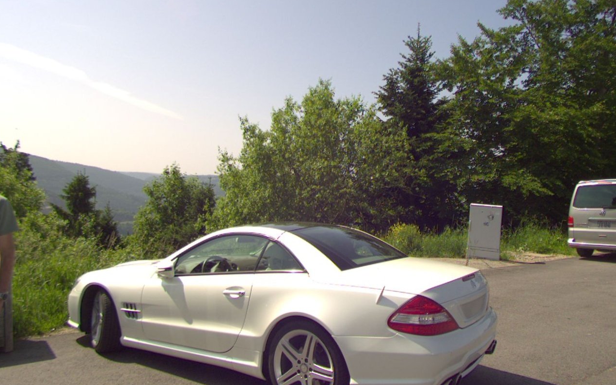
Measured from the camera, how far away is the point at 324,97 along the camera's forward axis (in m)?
16.8

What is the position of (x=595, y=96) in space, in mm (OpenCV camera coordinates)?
(9863, -3170, 16727)

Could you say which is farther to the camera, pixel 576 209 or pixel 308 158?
pixel 308 158

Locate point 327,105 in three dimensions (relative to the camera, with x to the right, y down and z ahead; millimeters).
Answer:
(674, -2888, 16724)

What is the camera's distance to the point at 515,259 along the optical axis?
39.4ft

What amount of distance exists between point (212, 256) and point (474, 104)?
16.5m

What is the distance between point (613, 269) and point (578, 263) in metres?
0.80

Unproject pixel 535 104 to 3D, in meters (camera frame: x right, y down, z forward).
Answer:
(6.87, -2.55, 14.69)

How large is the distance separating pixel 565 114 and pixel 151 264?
580 inches

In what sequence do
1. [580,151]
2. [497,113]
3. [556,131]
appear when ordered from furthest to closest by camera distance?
[497,113] > [556,131] > [580,151]

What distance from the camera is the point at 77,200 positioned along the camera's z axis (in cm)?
3284

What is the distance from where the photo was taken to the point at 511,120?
1817cm

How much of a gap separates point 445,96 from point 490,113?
7.05 feet

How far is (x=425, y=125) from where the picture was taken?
1895cm

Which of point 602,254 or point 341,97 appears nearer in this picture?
point 602,254

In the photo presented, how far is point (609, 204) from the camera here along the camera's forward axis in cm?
1168

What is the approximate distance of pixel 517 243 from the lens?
14.4 meters

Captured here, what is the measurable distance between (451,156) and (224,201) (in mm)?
9277

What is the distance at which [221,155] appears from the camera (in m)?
19.1

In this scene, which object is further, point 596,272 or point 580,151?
point 580,151

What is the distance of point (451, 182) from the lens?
18429mm

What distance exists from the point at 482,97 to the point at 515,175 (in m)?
3.62

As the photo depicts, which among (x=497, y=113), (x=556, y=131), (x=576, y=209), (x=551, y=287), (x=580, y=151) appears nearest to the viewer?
(x=551, y=287)
